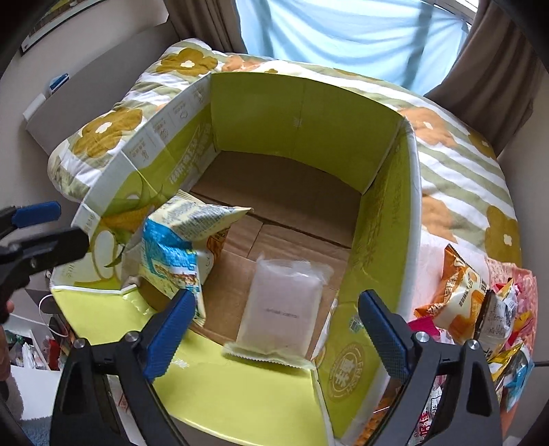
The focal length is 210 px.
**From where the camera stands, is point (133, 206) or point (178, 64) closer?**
point (133, 206)

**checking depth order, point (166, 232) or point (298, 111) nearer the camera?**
point (166, 232)

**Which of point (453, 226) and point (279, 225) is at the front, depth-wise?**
point (279, 225)

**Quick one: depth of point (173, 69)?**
62.6 centimeters

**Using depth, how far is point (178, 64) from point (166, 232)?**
96.9 centimeters

